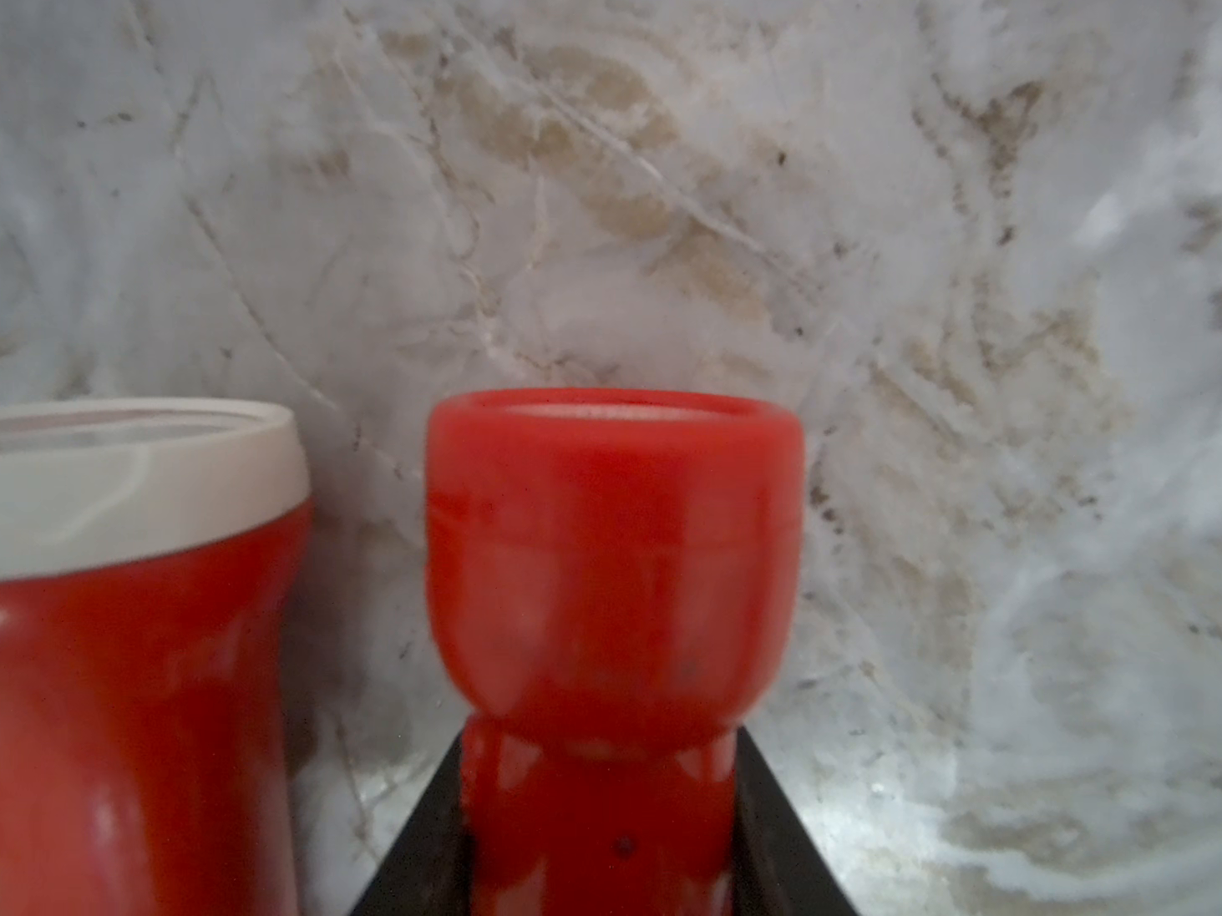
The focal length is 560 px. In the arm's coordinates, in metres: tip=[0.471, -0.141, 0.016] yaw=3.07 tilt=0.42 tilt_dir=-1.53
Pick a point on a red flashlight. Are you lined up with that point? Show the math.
Red flashlight: pixel (53, 555)
Where the gripper would land: (594, 741)
Gap right in the picture ≈ -0.052 m
Gap up in the picture ≈ 0.041 m
Picture right, in the arm's axes = (cos(yaw), sin(yaw)) = (cos(3.07), sin(3.07)) = (-0.997, 0.072)
Picture up, in the arm's axes = (-sin(yaw), cos(yaw)) = (-0.072, -0.997)
Move = gap right · picture right + gap up · picture up = -0.052 · (-0.997, 0.072) + 0.041 · (-0.072, -0.997) = (0.049, -0.045) m
New position = tip + move = (0.471, -0.141) + (0.049, -0.045) = (0.520, -0.186) m
Length of the move = √(0.049² + (-0.045)²) = 0.067 m
Lined up (within 0.02 m)? 0.067 ≥ 0.02, so no
